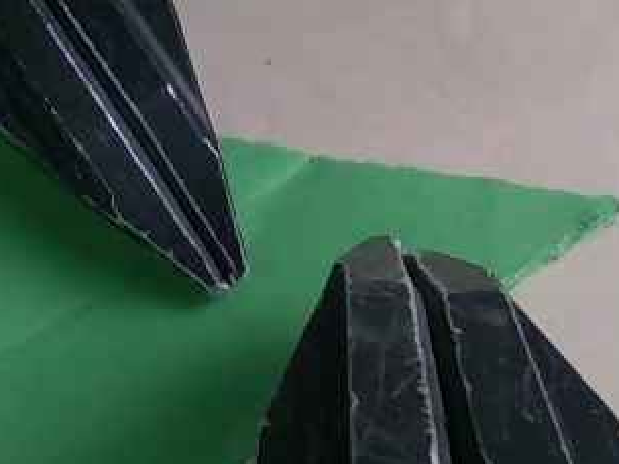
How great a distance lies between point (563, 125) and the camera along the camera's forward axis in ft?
0.453

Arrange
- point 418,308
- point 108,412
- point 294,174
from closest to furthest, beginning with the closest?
point 418,308 < point 108,412 < point 294,174

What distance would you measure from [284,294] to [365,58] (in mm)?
52

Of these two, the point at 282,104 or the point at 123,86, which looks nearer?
the point at 123,86

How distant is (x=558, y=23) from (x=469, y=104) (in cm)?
2.9

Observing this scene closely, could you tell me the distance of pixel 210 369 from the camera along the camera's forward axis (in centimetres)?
11.7

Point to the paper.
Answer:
(7, 363)

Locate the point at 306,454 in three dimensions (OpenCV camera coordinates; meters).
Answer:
(0.000, 0.018, 0.065)

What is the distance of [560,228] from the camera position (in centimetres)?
12.7

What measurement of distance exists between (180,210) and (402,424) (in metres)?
0.062

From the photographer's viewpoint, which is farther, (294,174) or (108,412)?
(294,174)

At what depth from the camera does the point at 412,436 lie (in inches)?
2.49

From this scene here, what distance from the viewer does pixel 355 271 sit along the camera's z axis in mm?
87

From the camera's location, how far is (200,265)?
11.8 centimetres

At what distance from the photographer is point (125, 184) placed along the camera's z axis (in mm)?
112

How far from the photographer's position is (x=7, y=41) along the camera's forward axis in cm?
11.1

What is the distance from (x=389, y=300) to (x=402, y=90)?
0.246 ft

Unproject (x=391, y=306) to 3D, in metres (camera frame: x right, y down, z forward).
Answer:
(0.008, 0.007, 0.077)
